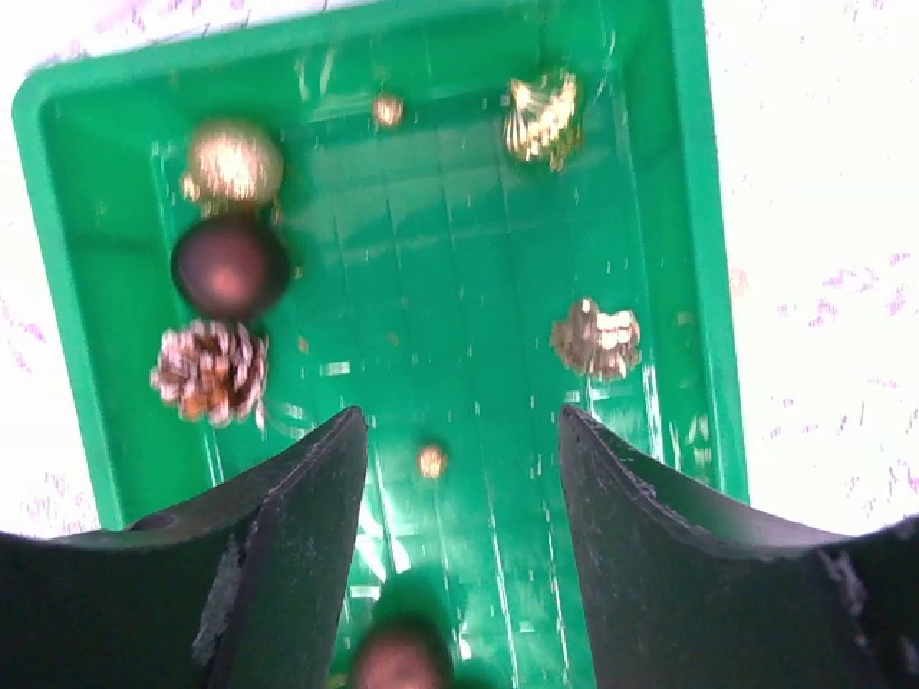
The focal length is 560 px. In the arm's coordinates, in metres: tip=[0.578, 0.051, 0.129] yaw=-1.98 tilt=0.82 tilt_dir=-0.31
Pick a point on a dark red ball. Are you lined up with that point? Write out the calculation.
Dark red ball: pixel (231, 264)
Going straight down, the gripper lands at: (487, 378)
Error right in the picture ≈ -0.099 m
Error up in the picture ≈ 0.051 m
Picture right, in the arm's axes = (cos(yaw), sin(yaw)) = (cos(-1.98), sin(-1.98)) = (-0.398, -0.917)
Picture up, in the arm's axes = (-sin(yaw), cos(yaw)) = (0.917, -0.398)
Move = error right · picture right + error up · picture up = -0.099 · (-0.398, -0.917) + 0.051 · (0.917, -0.398) = (0.086, 0.070) m
Target = tip + move = (0.578, 0.051) + (0.086, 0.070) = (0.664, 0.121) m
Length of the move = √(0.086² + 0.070²) = 0.111 m
Lined up (within 0.02 m)? 0.111 ≥ 0.02, so no
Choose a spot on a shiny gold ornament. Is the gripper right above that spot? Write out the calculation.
Shiny gold ornament: pixel (543, 118)
Going straight down, the gripper lands at: (487, 378)
Error right in the picture ≈ 0.026 m
Error up in the picture ≈ 0.107 m
Picture right, in the arm's axes = (cos(yaw), sin(yaw)) = (cos(-1.98), sin(-1.98)) = (-0.398, -0.917)
Picture up, in the arm's axes = (-sin(yaw), cos(yaw)) = (0.917, -0.398)
Move = error right · picture right + error up · picture up = 0.026 · (-0.398, -0.917) + 0.107 · (0.917, -0.398) = (0.088, -0.066) m
Target = tip + move = (0.578, 0.051) + (0.088, -0.066) = (0.666, -0.015) m
Length of the move = √(0.088² + (-0.066)²) = 0.110 m
Lined up (within 0.02 m)? 0.110 ≥ 0.02, so no
